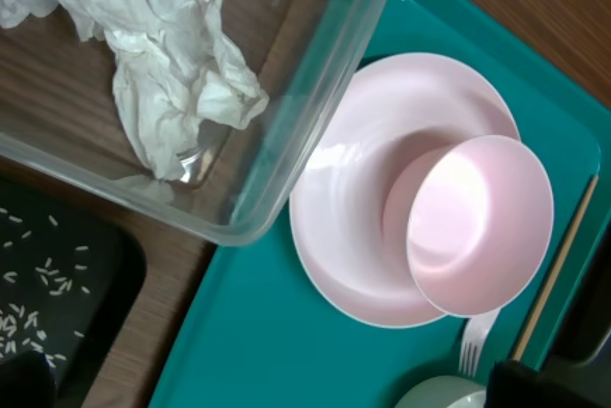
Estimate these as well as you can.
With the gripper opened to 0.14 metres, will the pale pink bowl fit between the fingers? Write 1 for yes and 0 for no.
1
